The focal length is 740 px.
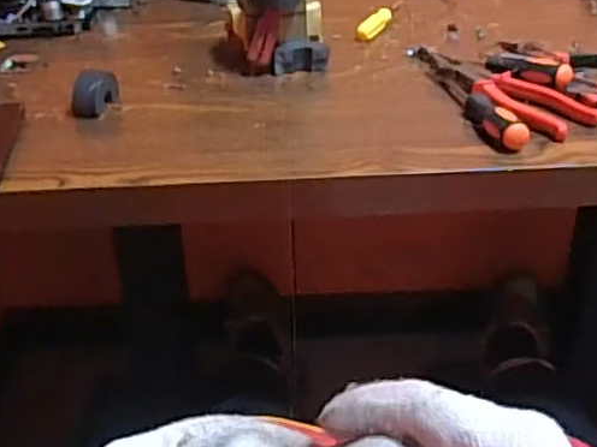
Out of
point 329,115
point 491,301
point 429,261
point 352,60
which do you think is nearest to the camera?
point 329,115

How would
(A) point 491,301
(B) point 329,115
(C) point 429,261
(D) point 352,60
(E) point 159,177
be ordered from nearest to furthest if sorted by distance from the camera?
(E) point 159,177, (B) point 329,115, (D) point 352,60, (A) point 491,301, (C) point 429,261

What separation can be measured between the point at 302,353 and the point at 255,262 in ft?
0.765

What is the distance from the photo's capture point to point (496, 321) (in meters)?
1.254

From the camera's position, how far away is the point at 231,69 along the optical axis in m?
0.820

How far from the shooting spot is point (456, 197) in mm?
1337

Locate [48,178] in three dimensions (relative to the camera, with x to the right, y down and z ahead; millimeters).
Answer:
(-212, -39, 624)

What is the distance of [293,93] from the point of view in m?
0.775

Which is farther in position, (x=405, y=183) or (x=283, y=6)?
(x=405, y=183)

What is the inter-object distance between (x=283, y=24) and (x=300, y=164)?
228 mm

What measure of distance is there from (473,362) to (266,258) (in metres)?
0.423

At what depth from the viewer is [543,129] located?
2.171 ft

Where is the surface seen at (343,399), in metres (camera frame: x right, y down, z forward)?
(0.021, 0.081, 0.343)

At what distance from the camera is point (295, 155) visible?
0.654 meters

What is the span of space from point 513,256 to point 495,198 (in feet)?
0.361

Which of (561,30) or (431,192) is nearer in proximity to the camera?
(561,30)

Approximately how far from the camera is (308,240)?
1.413 meters

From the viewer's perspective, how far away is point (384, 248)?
1.406 m

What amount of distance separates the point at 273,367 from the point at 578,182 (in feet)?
1.911

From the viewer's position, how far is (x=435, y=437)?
1.049ft

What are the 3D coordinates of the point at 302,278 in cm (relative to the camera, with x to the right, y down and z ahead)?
(0.7, 10.5, 142.9)

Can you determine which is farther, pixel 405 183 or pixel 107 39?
pixel 405 183

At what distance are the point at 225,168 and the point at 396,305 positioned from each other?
28.52 inches
